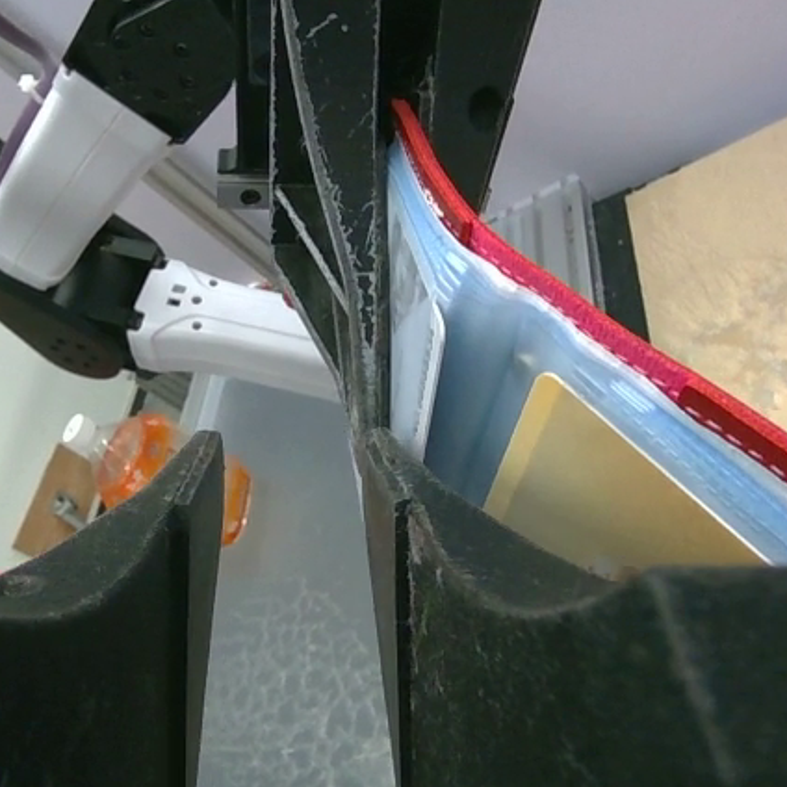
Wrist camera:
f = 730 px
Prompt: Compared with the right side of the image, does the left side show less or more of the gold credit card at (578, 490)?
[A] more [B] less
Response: B

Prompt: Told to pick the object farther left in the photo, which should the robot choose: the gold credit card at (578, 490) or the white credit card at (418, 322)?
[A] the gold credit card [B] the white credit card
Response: B

